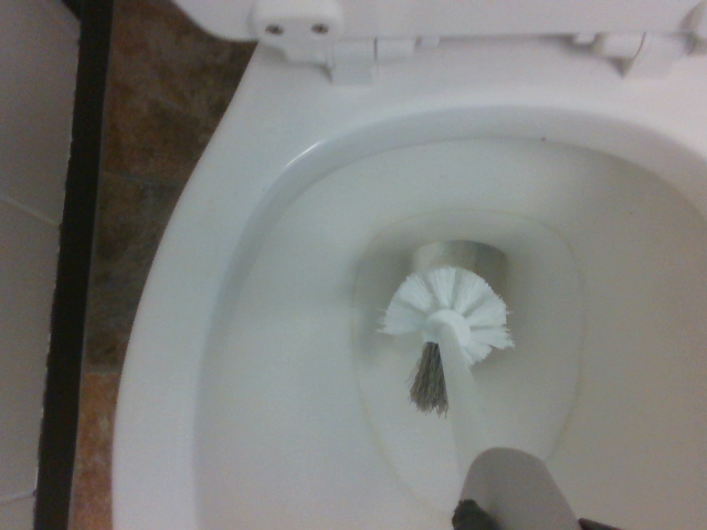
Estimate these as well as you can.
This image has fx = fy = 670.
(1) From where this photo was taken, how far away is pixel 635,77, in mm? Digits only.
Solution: 325
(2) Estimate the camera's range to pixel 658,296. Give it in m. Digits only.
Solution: 0.411
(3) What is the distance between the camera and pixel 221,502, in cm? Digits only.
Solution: 33.5
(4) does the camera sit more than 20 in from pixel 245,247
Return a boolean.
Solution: false
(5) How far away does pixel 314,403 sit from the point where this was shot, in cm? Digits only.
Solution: 43.2
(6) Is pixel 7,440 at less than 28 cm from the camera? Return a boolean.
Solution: false
